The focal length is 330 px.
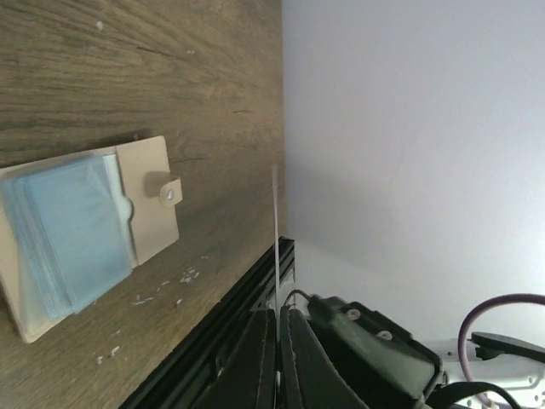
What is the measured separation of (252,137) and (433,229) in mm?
431

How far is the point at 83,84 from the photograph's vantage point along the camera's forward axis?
236 millimetres

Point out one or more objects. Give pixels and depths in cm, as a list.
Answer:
- black frame rail (221, 314): 46.4 cm
- tan card holder (145, 200): 29.0 cm

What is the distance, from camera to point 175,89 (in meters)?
0.34

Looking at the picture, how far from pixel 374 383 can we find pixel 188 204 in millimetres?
275

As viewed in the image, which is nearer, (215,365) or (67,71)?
(67,71)

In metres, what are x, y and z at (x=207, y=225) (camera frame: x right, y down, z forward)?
(-0.085, 0.022, 0.414)

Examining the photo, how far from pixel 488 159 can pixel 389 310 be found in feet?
1.27

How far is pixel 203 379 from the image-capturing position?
0.42 meters

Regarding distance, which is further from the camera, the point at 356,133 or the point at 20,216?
the point at 356,133

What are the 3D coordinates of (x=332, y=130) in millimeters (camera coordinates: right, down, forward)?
(120, -162, 707)

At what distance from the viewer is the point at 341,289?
2.605ft

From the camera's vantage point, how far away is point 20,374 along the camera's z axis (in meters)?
0.20

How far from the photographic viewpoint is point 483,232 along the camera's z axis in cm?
66.4

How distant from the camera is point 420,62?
631mm

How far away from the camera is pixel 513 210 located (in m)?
0.64

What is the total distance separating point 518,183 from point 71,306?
0.73 m
